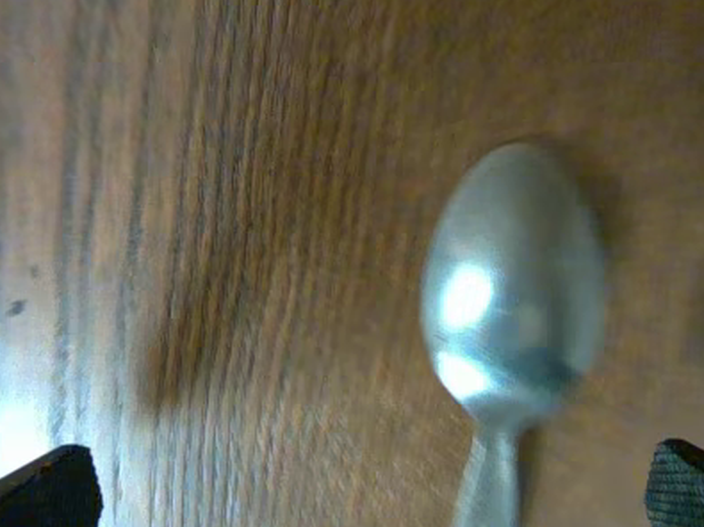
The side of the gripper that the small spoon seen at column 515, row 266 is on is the right.
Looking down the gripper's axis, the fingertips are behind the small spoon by 0.8 inches.
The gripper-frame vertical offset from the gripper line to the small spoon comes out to 1.1 inches up.
